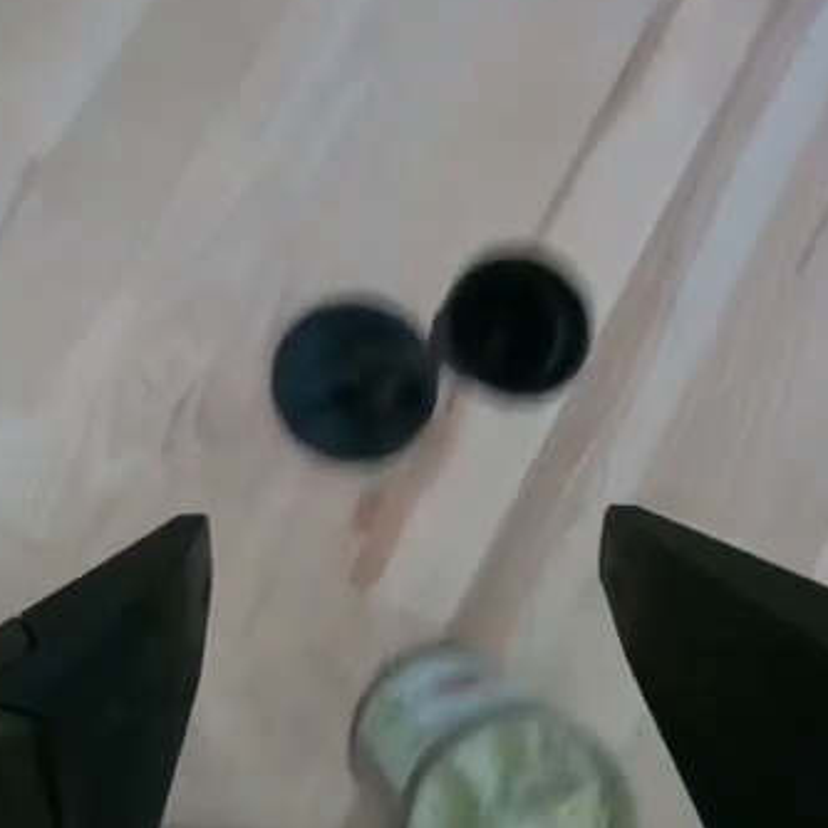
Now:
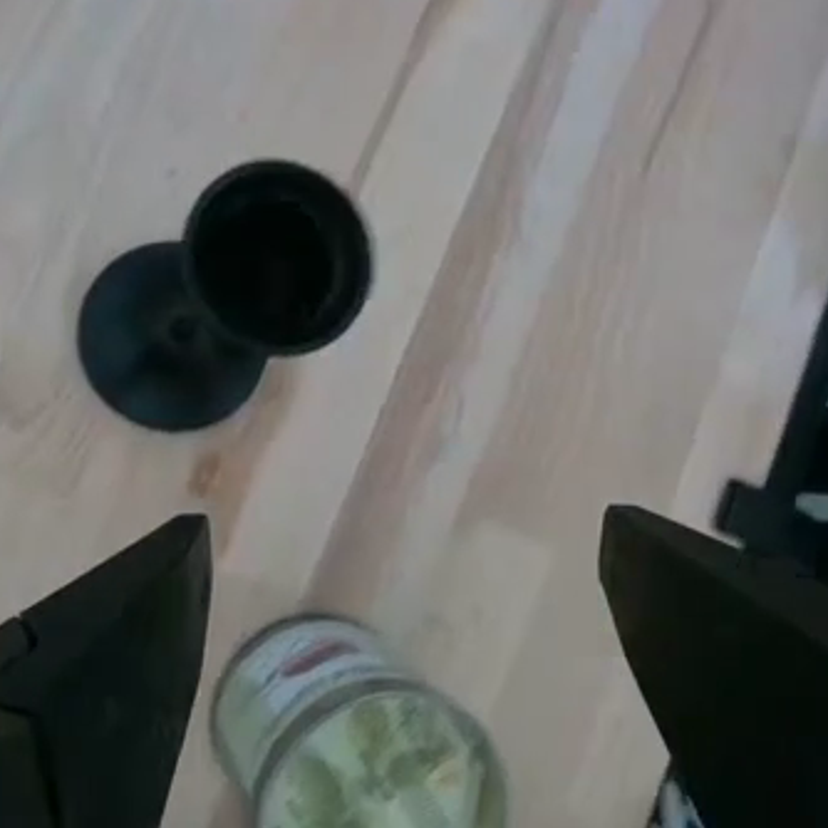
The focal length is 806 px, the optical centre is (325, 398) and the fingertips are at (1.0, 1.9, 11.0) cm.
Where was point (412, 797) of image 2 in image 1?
[545, 821]
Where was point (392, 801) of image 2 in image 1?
[527, 822]
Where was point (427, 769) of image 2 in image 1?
[560, 798]
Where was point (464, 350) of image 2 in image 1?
[614, 419]
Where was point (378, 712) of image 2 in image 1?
[517, 738]
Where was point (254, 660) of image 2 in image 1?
[399, 681]
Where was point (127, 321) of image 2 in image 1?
[322, 364]
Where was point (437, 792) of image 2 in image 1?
[567, 822]
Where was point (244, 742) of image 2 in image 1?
[389, 752]
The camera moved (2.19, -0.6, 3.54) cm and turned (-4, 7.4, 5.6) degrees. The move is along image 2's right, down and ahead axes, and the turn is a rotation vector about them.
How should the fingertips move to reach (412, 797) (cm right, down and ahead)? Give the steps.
Match in image 1: (545, 821)
Lens distortion: small
With the camera's turn undone = (545, 821) rotated by (4, -7.4, -5.6) degrees = (466, 724)
Disparity in y = 724 - 797 = -73 px
Pixels from centre = 724 - 398 = 326 px
Depth = (focal length * move down - pixels from centre * move ahead) / disparity = (806 * (-0.6) - 326 * 3.54) / (-73) = (-483.6 - 1154.04) / (-73) = -1637.64 / (-73) = 22.4 cm
Right of the camera = (x - centre x) * depth / focal length = (412 - 325) * 22.4 / 806 = 2.4 cm
Down from the camera = (y - centre y) * depth / focal length = (797 - 398) * 22.4 / 806 = 11.1 cm
From the fingertips = (right, down, depth) - fingertips = (2.4, 11.1, 22.4) - (1.0, 1.9, 11.0) = (1.4, 9.2, 11.4) cm
Between the fingers? no
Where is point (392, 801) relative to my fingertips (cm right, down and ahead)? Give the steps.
Match in image 1: (527, 822)
Lens distortion: small
With the camera's turn undone = (527, 822) rotated by (4, -7.4, -5.6) degrees = (450, 728)
Disparity in y = 728 - 801 = -73 px
Pixels from centre = 728 - 398 = 330 px
Depth = (focal length * move down - pixels from centre * move ahead) / disparity = (806 * (-0.6) - 330 * 3.54) / (-73) = (-483.6 - 1168.2) / (-73) = -1651.8 / (-73) = 22.6 cm
Right of the camera = (x - centre x) * depth / focal length = (392 - 325) * 22.6 / 806 = 1.9 cm
Down from the camera = (y - centre y) * depth / focal length = (801 - 398) * 22.6 / 806 = 11.3 cm
From the fingertips = (right, down, depth) - fingertips = (1.9, 11.3, 22.6) - (1.0, 1.9, 11.0) = (0.9, 9.4, 11.6) cm
Between the fingers? no
